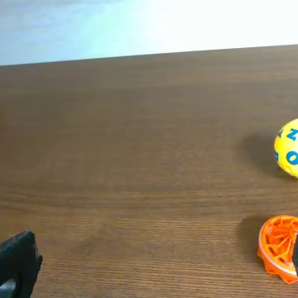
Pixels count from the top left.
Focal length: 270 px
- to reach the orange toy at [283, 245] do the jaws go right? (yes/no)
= yes
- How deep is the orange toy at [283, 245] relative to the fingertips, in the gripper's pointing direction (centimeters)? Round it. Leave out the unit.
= 9
